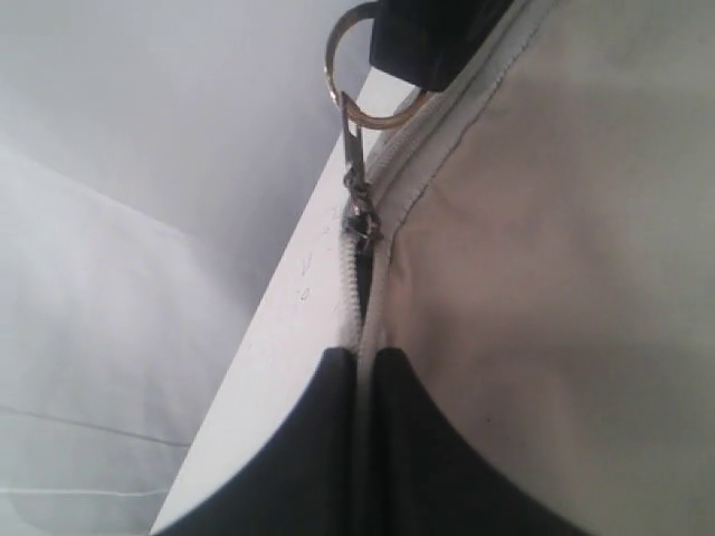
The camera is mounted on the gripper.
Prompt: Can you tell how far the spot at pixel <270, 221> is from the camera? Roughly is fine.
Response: Maybe 19 inches.

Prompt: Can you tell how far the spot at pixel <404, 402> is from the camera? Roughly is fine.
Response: Maybe 4 inches.

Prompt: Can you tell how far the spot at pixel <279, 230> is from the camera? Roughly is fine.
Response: Maybe 19 inches.

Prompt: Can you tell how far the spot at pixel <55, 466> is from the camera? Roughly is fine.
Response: Maybe 15 inches.

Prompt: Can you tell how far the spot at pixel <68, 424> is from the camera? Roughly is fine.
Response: Maybe 15 inches.

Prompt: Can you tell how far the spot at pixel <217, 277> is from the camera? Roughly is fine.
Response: Maybe 18 inches.

